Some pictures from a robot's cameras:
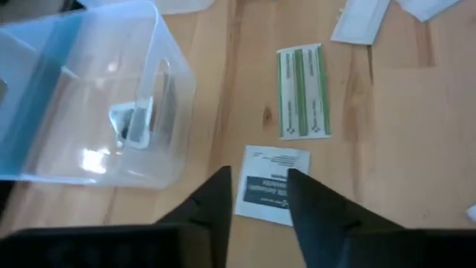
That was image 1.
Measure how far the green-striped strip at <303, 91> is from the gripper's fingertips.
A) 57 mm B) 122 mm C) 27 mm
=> B)
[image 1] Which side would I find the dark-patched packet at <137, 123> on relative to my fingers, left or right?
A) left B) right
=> A)
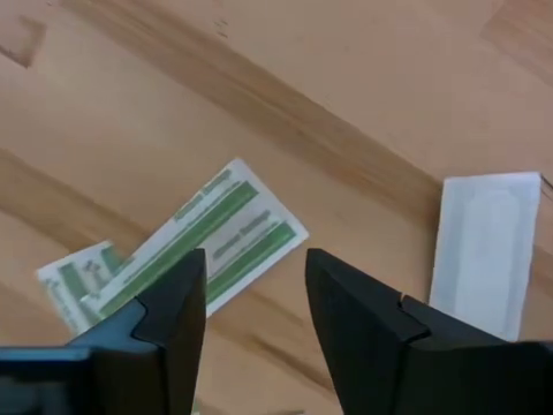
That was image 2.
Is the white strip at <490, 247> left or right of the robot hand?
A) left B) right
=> B)
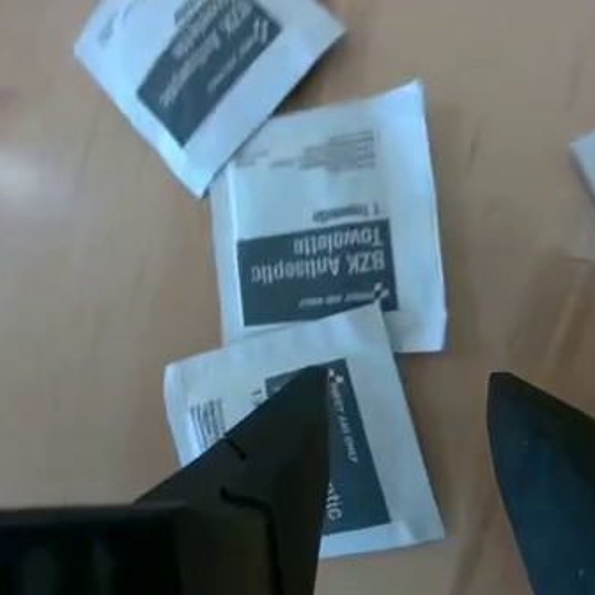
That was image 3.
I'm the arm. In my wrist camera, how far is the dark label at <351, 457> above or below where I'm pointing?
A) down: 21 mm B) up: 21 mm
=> A)
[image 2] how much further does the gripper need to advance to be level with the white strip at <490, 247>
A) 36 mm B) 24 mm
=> B)
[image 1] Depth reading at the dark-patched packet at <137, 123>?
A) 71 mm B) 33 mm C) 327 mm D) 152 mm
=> D)
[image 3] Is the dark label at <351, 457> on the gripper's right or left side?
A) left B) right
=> A)
